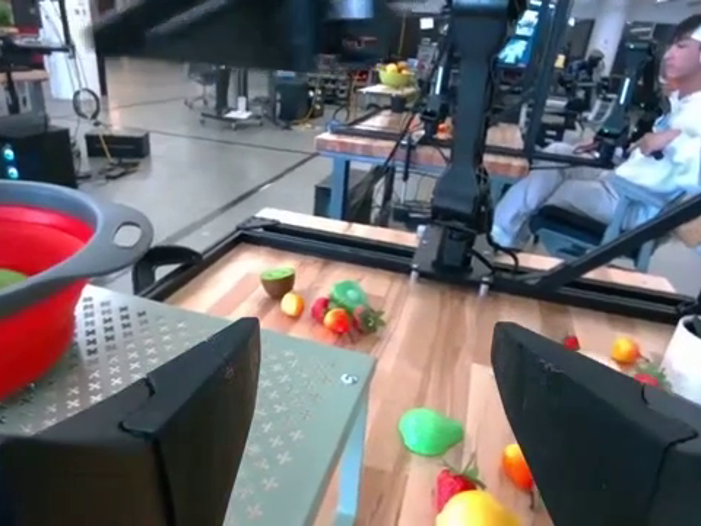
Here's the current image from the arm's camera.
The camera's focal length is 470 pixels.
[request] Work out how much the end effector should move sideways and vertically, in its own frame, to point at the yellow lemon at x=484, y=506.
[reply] 99 millimeters to the right, 225 millimeters down.
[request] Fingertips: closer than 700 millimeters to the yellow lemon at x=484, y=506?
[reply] Yes.
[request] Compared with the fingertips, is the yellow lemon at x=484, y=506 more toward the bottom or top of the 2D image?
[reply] Bottom.
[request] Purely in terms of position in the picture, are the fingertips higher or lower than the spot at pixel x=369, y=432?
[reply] Higher.
